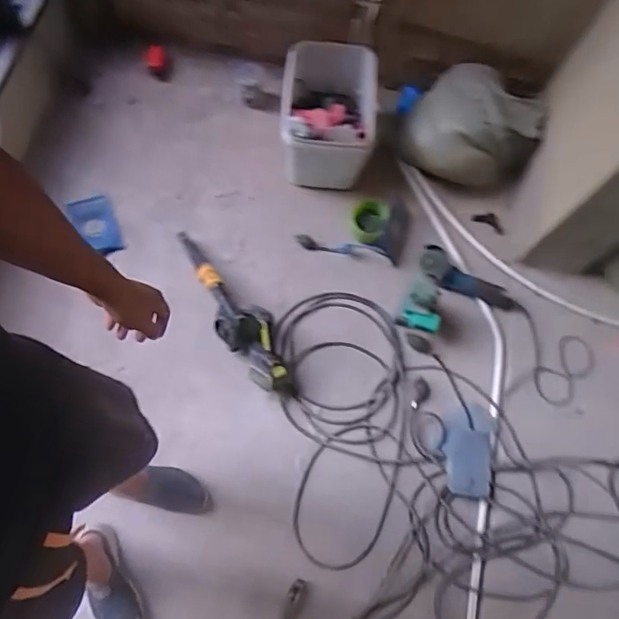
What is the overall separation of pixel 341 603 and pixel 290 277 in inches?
36.06

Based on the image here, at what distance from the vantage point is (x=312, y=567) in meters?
1.348

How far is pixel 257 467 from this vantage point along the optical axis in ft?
4.721

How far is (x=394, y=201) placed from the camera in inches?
65.26

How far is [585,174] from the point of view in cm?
126.2

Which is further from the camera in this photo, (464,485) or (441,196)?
(441,196)

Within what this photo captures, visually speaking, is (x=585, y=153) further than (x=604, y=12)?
Yes

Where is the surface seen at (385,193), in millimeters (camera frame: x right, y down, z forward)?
(238, -362, 1652)

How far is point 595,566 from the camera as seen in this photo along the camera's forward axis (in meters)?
1.367

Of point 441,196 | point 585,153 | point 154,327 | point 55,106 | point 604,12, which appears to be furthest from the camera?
point 441,196

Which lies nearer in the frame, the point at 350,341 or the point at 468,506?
the point at 468,506

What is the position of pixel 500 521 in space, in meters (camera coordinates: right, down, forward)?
(0.503, 0.557, 1.392)

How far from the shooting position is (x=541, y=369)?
1.542 metres

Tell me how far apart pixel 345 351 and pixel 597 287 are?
77.6cm

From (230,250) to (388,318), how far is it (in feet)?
1.779

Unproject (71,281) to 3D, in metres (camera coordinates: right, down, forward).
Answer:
(-0.296, -0.034, 0.658)

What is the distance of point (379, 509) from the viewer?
141.9 centimetres

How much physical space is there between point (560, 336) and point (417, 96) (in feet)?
2.939

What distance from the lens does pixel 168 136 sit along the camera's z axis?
73.78 inches

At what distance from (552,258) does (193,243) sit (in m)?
1.100

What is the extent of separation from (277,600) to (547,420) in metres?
0.872

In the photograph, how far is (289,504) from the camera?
140.2 cm

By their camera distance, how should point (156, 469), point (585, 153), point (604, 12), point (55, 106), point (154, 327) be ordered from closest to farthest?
1. point (154, 327)
2. point (604, 12)
3. point (585, 153)
4. point (156, 469)
5. point (55, 106)
